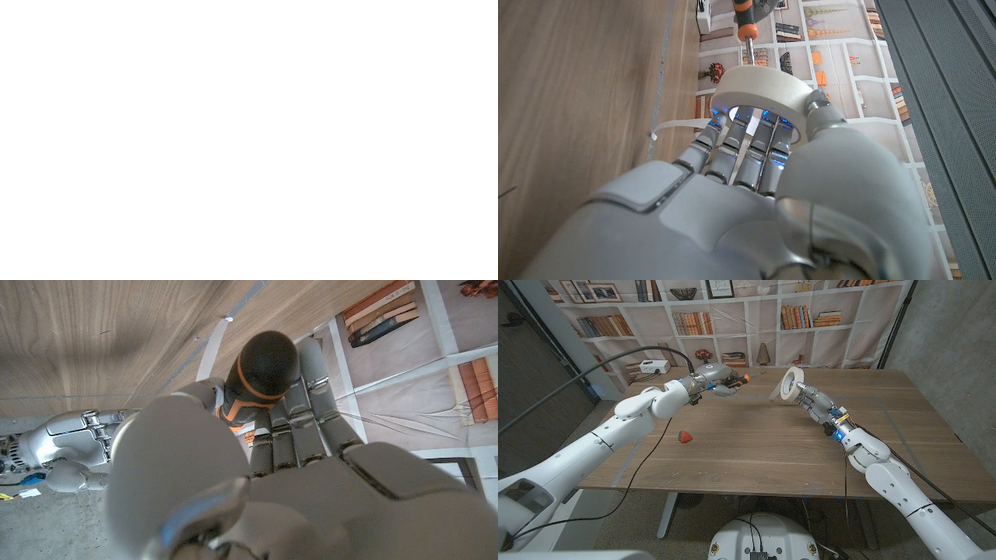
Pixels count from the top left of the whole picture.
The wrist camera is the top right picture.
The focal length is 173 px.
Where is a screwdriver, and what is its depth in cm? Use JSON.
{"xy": [749, 28], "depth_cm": 25.6}
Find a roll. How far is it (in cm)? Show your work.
Location: (762, 85)
Edge pixels: (721, 80), (804, 111)
Size in the image = √((804 − 721)² + (111 − 80)²) = 89 px
True size ≈ 6.8 cm
Depth = focal length × true size ÷ size in the image = 173 × 6.8 ÷ 89 = 13.2 cm
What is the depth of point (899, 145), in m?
0.65
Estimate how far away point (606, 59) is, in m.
0.24
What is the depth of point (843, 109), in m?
0.68
